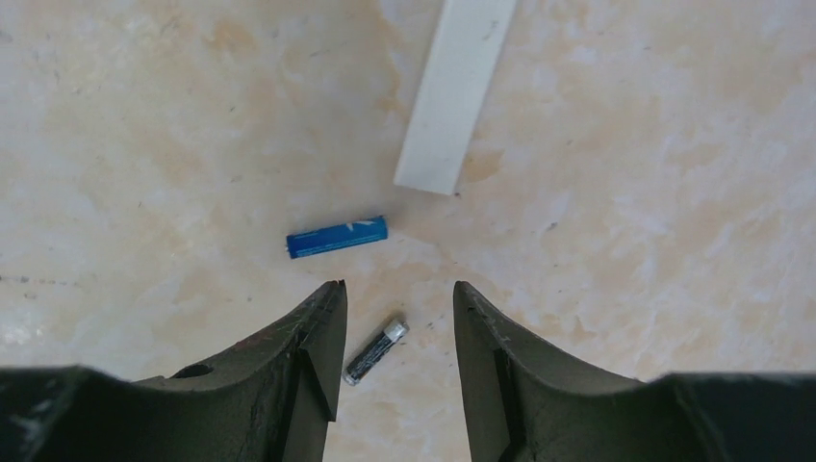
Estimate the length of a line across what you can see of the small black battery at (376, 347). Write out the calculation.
Real size ~ 4.3 cm
Edge pixels: (346, 381), (402, 321)
Size in pixels = sqrt((402 - 346)**2 + (381 - 321)**2) = 82 px
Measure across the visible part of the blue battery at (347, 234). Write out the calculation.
Real size ~ 4.4 cm
Edge pixels: (286, 248), (387, 226)
Size in pixels = sqrt((387 - 286)**2 + (248 - 226)**2) = 103 px
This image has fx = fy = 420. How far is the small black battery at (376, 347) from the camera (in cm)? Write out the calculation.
Distance from the camera = focal length * real size / size in pixels = 420 * 4.3 / 82 = 22.0 cm
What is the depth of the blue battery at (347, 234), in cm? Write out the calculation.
Distance from the camera = focal length * real size / size in pixels = 420 * 4.4 / 103 = 17.9 cm
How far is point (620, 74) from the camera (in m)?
0.193
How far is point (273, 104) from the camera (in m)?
0.154
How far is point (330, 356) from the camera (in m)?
0.120
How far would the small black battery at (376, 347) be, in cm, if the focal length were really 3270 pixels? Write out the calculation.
Distance from the camera = focal length * real size / size in pixels = 3270 * 4.3 / 82 = 171.5 cm
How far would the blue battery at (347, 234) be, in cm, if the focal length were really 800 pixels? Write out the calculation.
Distance from the camera = focal length * real size / size in pixels = 800 * 4.4 / 103 = 34.2 cm
